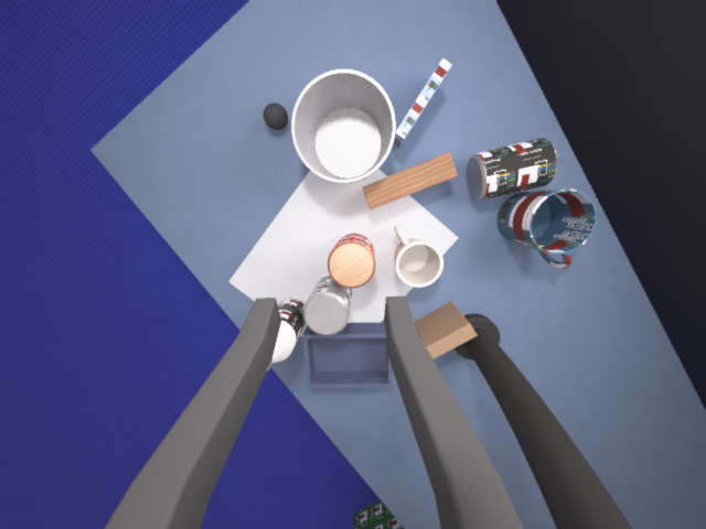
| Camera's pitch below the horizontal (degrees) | 77 degrees |
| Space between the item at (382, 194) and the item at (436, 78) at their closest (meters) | 0.041 metres |
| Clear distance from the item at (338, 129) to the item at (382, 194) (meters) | 0.010 metres |
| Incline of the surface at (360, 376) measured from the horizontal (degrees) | 88 degrees |
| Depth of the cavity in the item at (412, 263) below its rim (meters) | 0.070 metres |
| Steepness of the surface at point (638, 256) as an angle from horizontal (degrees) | 90 degrees |
